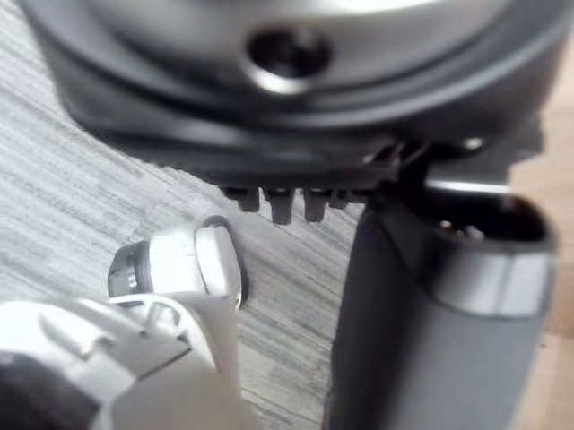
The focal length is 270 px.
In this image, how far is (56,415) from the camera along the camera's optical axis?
2.91 inches

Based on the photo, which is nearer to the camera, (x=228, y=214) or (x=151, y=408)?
(x=151, y=408)

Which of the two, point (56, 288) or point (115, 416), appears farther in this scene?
point (56, 288)

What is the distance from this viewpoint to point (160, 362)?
0.116 m

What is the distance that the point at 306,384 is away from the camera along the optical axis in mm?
605

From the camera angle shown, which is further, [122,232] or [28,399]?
[122,232]

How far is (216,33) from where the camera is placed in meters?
0.037

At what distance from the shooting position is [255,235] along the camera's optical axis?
1.951ft

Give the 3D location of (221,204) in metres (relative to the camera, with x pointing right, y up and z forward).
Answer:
(-0.165, 0.058, 0.576)

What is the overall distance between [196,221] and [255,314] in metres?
0.233

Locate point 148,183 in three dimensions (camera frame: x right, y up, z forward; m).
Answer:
(-0.297, 0.097, 0.532)

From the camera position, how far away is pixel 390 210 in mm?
52

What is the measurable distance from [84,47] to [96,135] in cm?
1.7

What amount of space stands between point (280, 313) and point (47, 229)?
46.1 centimetres

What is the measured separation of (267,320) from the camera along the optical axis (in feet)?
1.928

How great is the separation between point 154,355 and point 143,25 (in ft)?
0.406

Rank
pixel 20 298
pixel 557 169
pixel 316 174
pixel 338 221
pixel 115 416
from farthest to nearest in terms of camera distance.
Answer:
pixel 338 221, pixel 20 298, pixel 557 169, pixel 115 416, pixel 316 174

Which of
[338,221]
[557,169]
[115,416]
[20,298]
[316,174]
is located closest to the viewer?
[316,174]

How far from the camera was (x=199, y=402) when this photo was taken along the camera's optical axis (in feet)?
0.388

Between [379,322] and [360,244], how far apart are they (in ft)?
0.059

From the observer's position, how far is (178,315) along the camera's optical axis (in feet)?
0.526

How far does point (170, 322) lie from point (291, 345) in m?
0.482

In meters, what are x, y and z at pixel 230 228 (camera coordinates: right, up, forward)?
(-0.146, 0.006, 0.578)
